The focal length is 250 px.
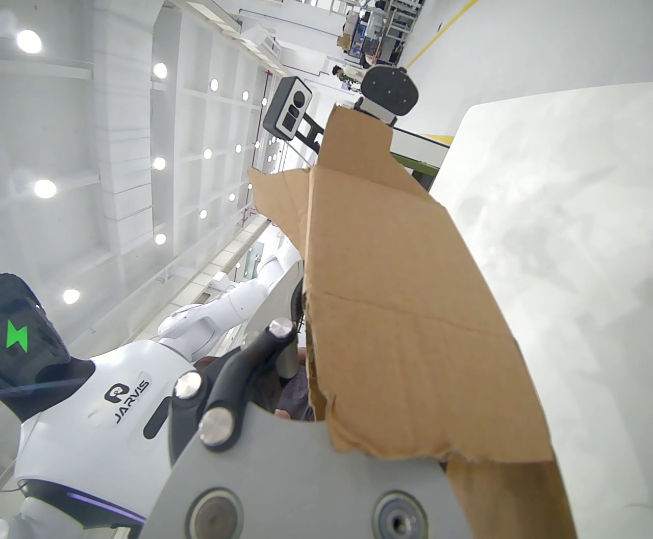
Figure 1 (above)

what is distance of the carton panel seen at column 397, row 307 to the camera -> 0.073 m.
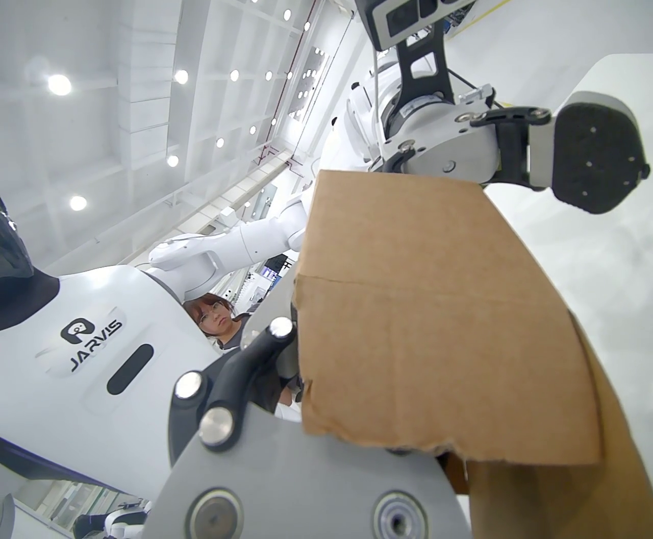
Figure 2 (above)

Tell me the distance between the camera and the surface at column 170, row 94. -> 4.197 m.
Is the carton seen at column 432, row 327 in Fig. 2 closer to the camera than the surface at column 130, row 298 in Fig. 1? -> Yep.
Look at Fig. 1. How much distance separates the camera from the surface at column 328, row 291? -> 0.072 m.
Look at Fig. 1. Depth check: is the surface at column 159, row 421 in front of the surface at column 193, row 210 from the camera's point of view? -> Yep.
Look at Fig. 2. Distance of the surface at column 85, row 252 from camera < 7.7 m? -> Yep.
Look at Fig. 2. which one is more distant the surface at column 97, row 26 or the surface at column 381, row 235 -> The surface at column 97, row 26.
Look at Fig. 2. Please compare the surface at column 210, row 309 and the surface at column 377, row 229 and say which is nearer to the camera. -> The surface at column 377, row 229.
